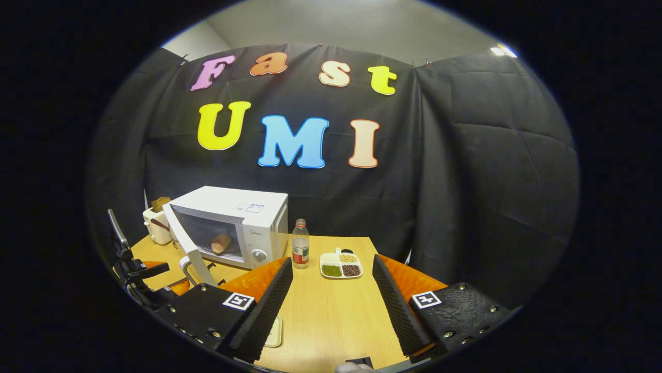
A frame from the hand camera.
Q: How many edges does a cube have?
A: Twelve edges
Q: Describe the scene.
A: A two-fingered gripper reaches over a wooden table holding a white microwave, a bottle and a divided tray of small items. Black cloth hangs behind the table, with colorful letters on it. The view is round, as if through a fisheye lens.
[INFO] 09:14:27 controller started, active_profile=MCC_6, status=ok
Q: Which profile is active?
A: The active profile is MCC_6.
Q: Give the depth of the spot at pixel (421, 206) relative to the camera.
A: 79.2 centimeters
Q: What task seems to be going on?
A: A gripper seems to be working at a table with an open microwave that has something inside, perhaps to load or unload it.
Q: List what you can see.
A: There is a microwave, a bottle, a divided tray, a wooden table, gripper fingers with square markers, a black curtain and colorful letters.
